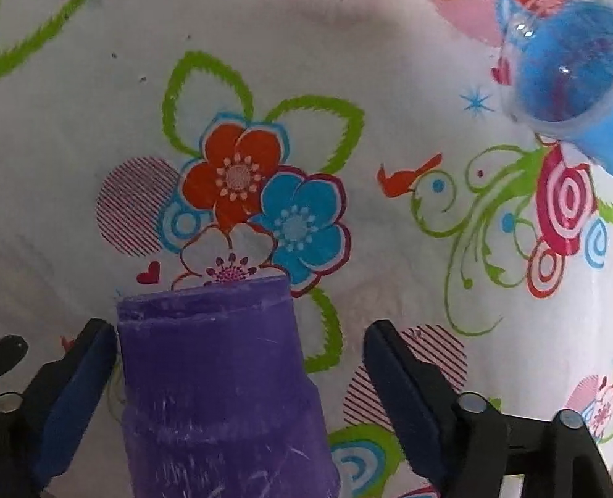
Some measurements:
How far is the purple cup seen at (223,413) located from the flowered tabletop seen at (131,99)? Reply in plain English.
Straight-line distance, the purple cup seen at (223,413) to the flowered tabletop seen at (131,99): 11.6cm.
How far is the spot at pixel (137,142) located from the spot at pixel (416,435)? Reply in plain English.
Straight-line distance, the spot at pixel (137,142) to the spot at pixel (416,435): 13.3cm.
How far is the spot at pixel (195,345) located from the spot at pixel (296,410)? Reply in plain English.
Straight-line distance, the spot at pixel (195,345) to the spot at pixel (296,410): 3.2cm.
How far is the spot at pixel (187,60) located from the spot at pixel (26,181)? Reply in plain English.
Straight-line distance, the spot at pixel (187,60) to the spot at pixel (26,181): 8.3cm.
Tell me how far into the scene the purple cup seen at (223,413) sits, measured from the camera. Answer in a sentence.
Along the camera's viewing axis, the purple cup seen at (223,413) is 8.5cm out.
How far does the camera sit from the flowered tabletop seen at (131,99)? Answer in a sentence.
The flowered tabletop seen at (131,99) sits 12.6cm from the camera.
